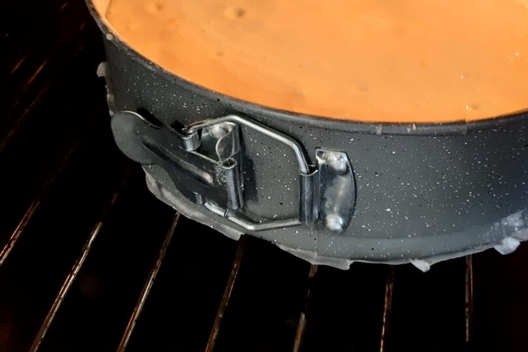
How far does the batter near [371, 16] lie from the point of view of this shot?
49.1 centimetres
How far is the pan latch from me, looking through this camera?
39.8 centimetres
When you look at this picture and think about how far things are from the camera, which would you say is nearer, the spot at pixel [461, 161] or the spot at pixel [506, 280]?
The spot at pixel [461, 161]
